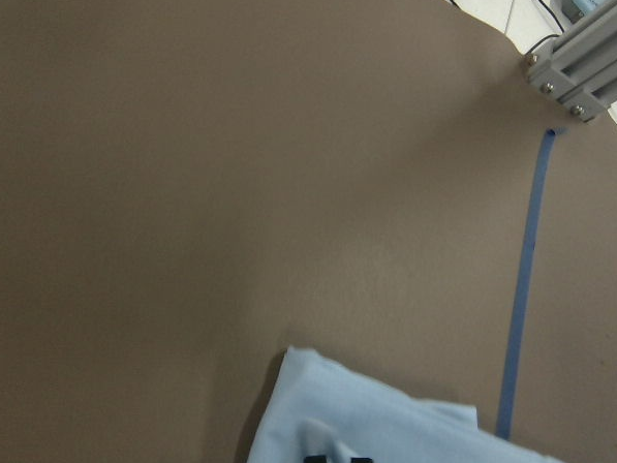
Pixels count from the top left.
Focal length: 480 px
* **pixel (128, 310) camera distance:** 8.6 inches.
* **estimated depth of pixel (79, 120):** 9.3 inches.
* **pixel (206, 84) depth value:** 10.7 inches.
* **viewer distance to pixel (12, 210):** 8.3 inches.
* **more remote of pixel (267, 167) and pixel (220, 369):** Pixel (267, 167).
